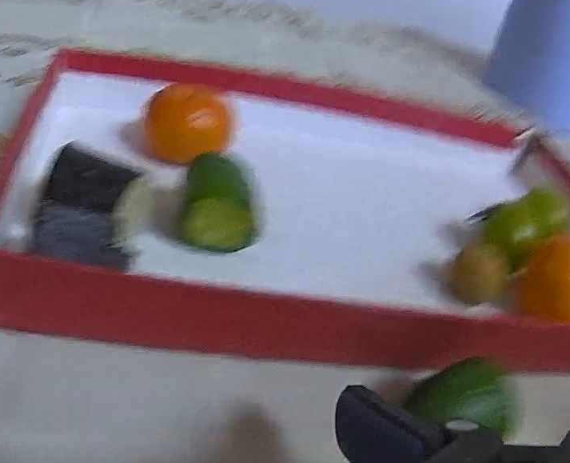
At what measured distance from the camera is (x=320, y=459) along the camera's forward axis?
0.556 feet

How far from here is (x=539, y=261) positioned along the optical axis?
24.9 centimetres

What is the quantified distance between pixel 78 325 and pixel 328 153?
0.20 meters

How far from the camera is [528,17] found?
54.4cm

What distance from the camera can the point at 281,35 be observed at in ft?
1.81

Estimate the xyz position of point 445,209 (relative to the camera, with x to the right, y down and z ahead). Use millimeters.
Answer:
(91, -13, 326)

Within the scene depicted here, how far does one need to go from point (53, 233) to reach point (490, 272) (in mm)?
178

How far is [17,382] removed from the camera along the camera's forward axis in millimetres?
160

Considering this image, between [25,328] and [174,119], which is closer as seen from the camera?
[25,328]

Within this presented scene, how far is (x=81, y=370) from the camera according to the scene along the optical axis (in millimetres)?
171

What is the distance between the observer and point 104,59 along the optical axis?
0.31 meters

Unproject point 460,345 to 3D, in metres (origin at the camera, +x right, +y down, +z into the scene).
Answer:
(0.064, 0.039, 0.204)

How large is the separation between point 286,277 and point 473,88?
1.399ft

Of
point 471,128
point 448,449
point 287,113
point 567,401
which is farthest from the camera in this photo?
point 471,128

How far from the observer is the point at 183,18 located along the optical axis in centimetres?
52.2

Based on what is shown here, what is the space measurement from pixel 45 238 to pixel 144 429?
6.4 centimetres

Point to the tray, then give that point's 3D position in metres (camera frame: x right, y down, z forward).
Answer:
(316, 329), at (0.011, 0.031, 0.189)
